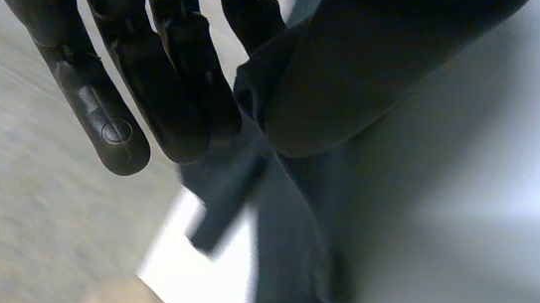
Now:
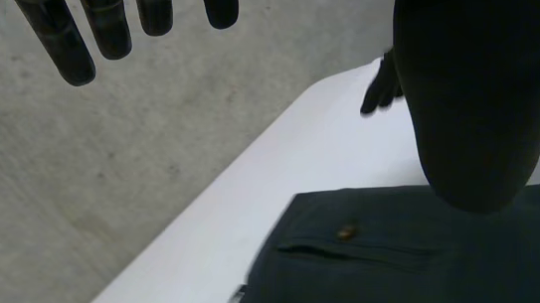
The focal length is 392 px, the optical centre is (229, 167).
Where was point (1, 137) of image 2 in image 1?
[44, 68]
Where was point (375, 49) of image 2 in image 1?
out of view
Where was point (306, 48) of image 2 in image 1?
out of view
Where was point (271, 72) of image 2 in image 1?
out of view
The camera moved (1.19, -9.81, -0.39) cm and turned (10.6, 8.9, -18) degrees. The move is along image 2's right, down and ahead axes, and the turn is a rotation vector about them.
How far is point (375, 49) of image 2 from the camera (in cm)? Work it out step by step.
In image 1: out of view, so can't triangulate
Depth by eye ≈ 112.4 cm
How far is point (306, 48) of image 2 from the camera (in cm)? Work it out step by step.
In image 1: out of view, so can't triangulate
Depth by eye ≈ 96.9 cm
